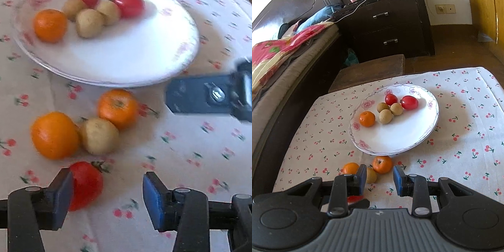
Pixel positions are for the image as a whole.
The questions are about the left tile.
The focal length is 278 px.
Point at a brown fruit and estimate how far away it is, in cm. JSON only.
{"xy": [100, 136], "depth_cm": 19.9}
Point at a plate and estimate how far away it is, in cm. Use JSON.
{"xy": [130, 64], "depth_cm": 26.7}
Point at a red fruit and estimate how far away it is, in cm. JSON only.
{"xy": [87, 186], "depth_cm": 17.9}
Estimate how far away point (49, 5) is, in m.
0.288
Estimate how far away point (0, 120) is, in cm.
21.5
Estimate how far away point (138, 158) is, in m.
0.220
